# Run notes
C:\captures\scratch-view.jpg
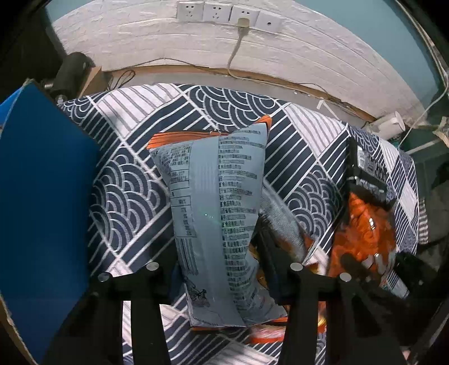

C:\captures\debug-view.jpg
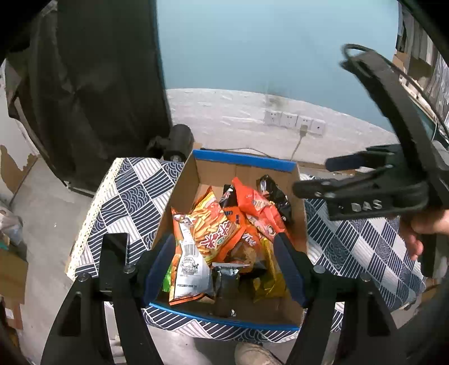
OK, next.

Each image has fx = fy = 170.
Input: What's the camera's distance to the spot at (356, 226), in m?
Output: 0.369
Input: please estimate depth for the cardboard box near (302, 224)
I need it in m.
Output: 0.257
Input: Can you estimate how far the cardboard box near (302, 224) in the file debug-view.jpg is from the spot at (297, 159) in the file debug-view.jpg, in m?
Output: 0.829
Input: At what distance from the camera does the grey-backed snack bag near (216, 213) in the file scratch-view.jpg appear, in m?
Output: 0.079
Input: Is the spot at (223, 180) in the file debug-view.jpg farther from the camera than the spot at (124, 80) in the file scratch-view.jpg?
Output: Nope
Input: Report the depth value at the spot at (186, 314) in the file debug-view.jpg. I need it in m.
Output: 0.172
